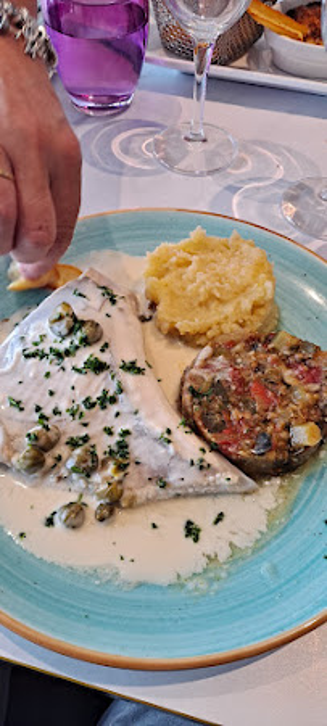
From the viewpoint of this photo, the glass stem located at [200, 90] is eighty-three centimetres away.
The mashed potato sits sixty-eight centimetres from the camera.
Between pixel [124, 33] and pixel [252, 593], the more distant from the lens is pixel [124, 33].
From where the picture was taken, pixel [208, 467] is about sixty centimetres away.
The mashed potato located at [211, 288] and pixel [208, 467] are thirteen centimetres apart.
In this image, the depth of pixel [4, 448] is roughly sixty-one centimetres.
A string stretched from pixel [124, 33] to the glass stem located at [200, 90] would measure seven centimetres.
